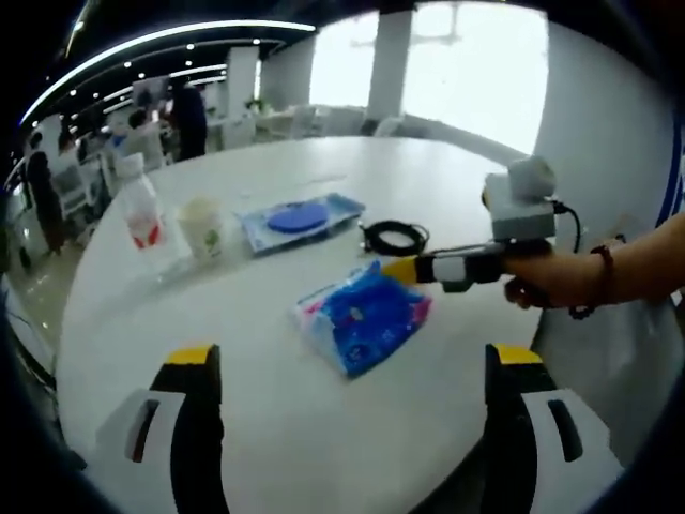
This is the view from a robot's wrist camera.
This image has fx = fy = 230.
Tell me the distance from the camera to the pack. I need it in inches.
Approximately 8.4 inches
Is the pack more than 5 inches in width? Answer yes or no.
No
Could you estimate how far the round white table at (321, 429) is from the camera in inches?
Approximately 5.6 inches
